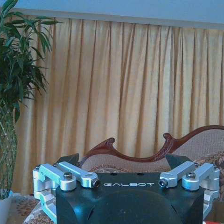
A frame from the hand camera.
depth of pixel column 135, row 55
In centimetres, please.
Around 242.1 cm
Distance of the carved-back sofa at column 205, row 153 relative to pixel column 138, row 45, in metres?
Around 1.550 m
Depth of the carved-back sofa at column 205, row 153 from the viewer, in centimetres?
Around 175.0 cm
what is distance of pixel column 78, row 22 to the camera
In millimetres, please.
Around 2405 mm
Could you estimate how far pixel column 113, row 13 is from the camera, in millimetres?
Around 2132 mm
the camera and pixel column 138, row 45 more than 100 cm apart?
Yes
